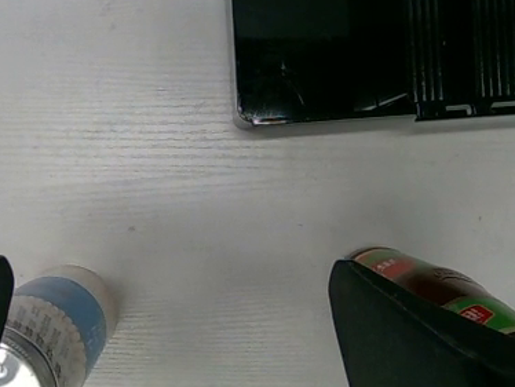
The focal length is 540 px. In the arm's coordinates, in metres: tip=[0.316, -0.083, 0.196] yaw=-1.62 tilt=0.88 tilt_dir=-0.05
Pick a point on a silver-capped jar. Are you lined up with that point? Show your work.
Silver-capped jar: at (37, 372)
Spot straight below the gripper: (180, 235)
Error right in the image ≈ -0.048 m
Error up in the image ≈ -0.042 m
Image right, in the arm's axes = (cos(yaw), sin(yaw)) = (cos(-1.62), sin(-1.62)) = (-0.049, -0.999)
Image up, in the arm's axes = (-sin(yaw), cos(yaw)) = (0.999, -0.049)
Move = error right × image right + error up × image up = -0.048 × (-0.049, -0.999) + (-0.042) × (0.999, -0.049) = (-0.040, 0.050) m
Goal = tip + move = (0.316, -0.083) + (-0.040, 0.050) = (0.276, -0.033) m
Distance to move = √((-0.040)² + 0.050²) = 0.064 m
Lined up (within 0.02 m)? 0.064 ≥ 0.02, so no
